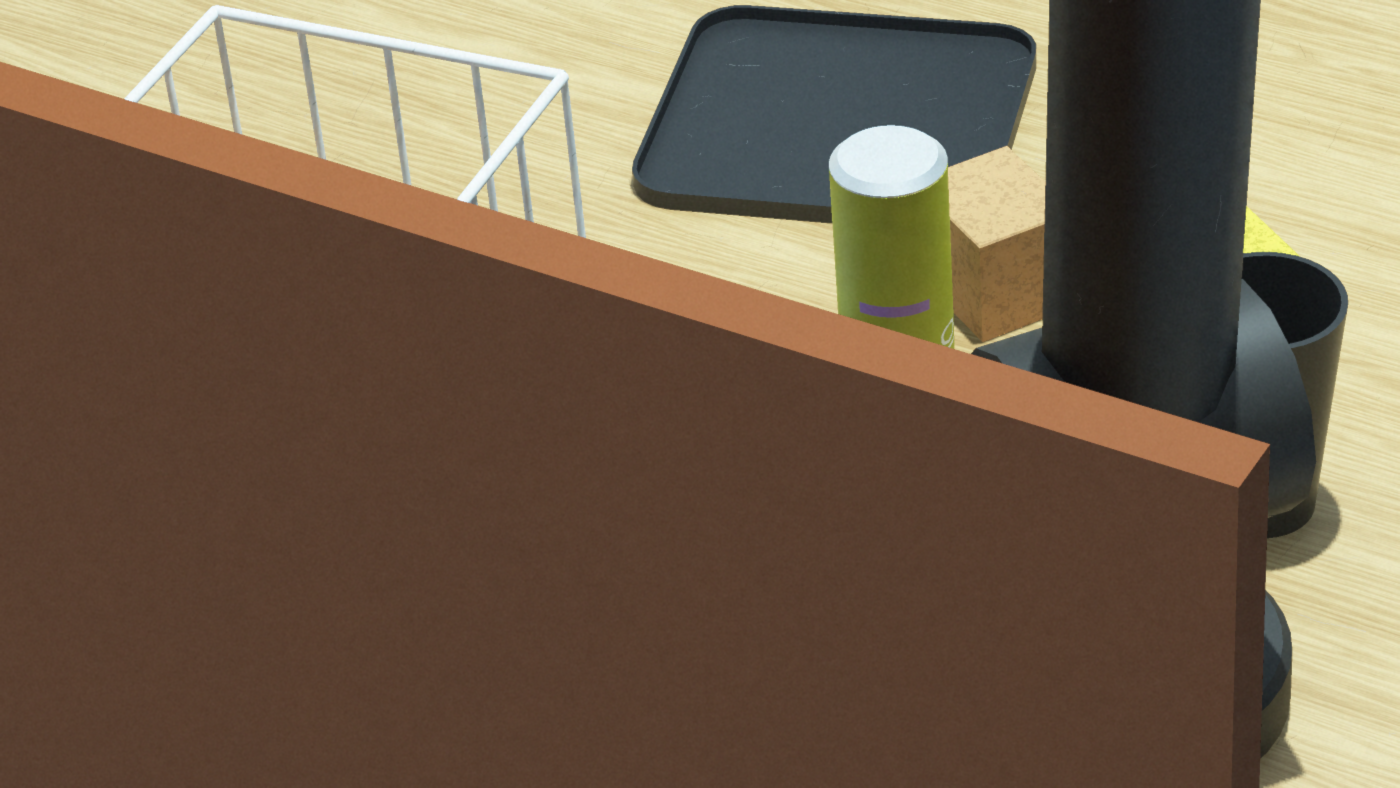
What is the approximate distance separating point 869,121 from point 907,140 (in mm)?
246

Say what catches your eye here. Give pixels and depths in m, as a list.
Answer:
- tray [815,91]: 1.913 m
- box [996,243]: 1.710 m

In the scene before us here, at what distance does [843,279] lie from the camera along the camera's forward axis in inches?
65.49

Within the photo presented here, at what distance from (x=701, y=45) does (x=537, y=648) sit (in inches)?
32.70

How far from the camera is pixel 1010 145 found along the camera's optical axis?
1859 mm

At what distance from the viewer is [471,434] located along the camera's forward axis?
1124 mm

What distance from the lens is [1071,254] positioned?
4.470ft

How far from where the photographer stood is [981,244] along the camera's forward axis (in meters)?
1.71

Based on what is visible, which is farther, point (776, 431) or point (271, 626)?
point (271, 626)

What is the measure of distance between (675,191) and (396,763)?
63.8 centimetres

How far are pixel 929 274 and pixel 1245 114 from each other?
13.48 inches

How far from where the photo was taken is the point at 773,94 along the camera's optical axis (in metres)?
1.91

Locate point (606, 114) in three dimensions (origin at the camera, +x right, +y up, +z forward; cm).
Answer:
(-4.9, 14.6, 191.6)

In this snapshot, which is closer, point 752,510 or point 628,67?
point 752,510

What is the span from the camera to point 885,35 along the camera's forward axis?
1.95m

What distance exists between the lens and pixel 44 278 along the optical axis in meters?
1.19

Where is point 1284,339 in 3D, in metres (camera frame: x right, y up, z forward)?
(0.227, 0.021, 1.424)

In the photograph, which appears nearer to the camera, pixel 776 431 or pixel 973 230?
pixel 776 431
